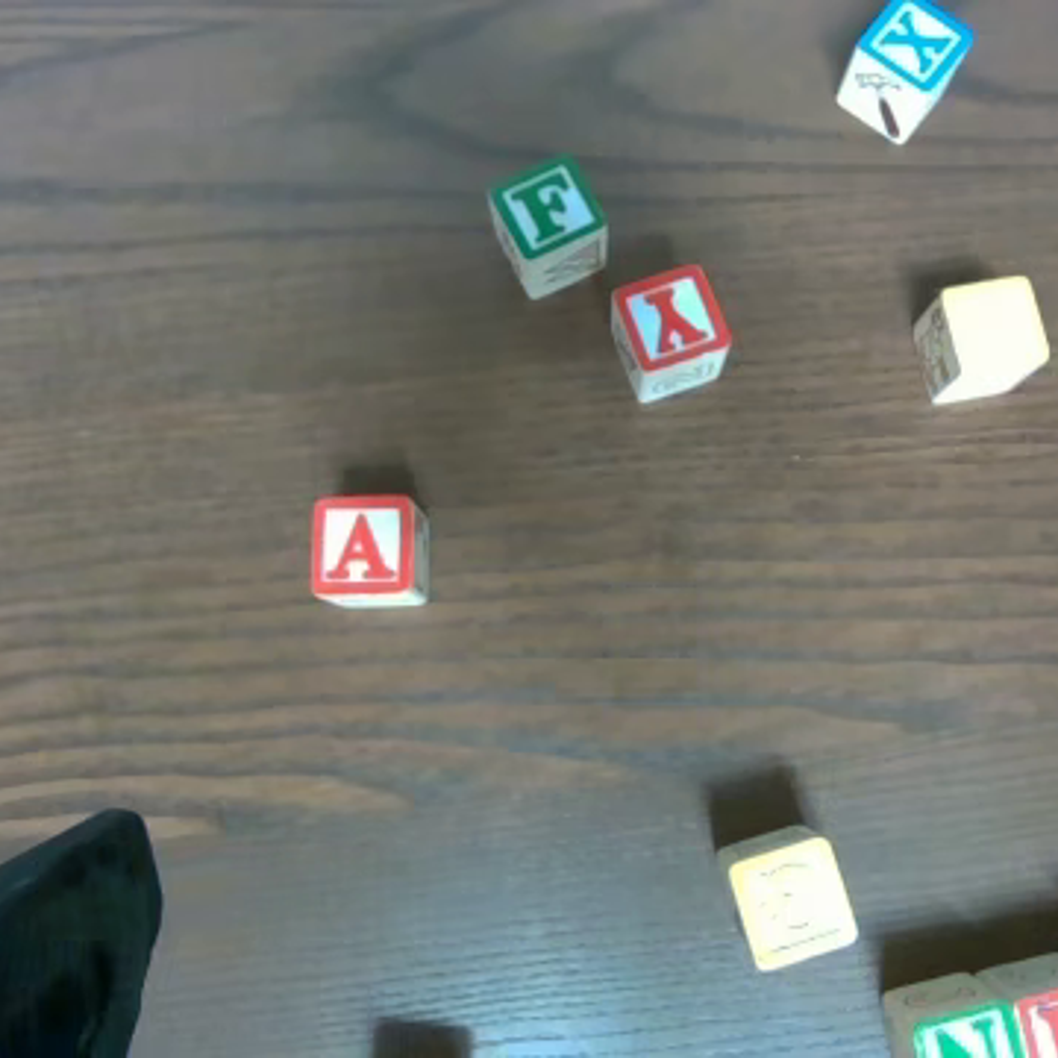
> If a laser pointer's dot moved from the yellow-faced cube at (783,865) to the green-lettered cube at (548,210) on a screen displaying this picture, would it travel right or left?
Left
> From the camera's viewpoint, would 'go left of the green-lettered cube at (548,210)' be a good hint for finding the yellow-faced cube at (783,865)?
No
